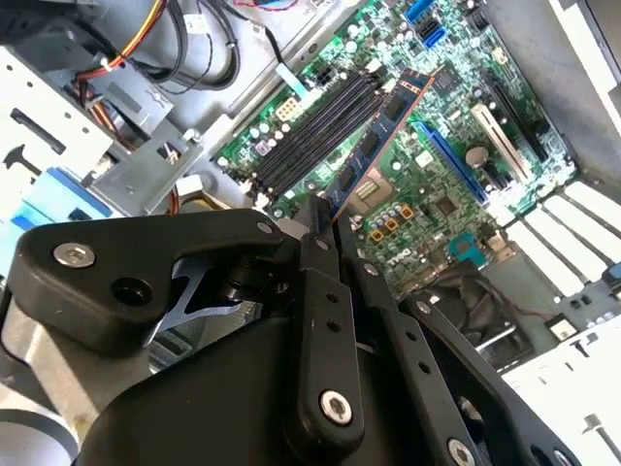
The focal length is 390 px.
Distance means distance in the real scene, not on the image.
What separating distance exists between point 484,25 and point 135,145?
0.305 meters

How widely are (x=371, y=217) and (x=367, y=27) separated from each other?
16.8 centimetres

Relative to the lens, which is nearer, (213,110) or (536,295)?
(536,295)

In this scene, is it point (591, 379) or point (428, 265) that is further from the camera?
point (591, 379)

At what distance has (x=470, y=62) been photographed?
1.019 ft

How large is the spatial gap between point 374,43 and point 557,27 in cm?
12.7

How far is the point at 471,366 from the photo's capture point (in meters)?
0.097

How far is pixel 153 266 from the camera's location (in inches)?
3.05

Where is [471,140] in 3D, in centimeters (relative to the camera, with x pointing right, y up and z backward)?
(14.5, 8.3, -34.2)

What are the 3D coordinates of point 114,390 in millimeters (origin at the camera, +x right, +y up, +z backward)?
(-32, -26, -63)

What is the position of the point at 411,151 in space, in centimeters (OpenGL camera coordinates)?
(9.3, 7.3, -34.8)

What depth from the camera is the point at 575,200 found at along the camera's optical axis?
0.346 metres

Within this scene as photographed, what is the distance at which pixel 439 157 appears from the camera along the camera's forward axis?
13.79 inches

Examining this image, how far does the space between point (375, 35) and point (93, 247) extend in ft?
0.963

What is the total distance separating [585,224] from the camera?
1.050ft

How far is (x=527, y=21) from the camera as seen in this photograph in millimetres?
251

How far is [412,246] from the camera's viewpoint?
39.6cm

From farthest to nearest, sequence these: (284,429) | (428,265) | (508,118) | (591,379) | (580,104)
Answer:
(591,379)
(428,265)
(508,118)
(580,104)
(284,429)

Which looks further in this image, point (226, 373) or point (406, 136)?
point (406, 136)

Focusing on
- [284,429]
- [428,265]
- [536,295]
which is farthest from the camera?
[428,265]

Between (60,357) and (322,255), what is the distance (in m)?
0.071

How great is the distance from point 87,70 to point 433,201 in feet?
1.017

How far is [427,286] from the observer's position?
0.358 m
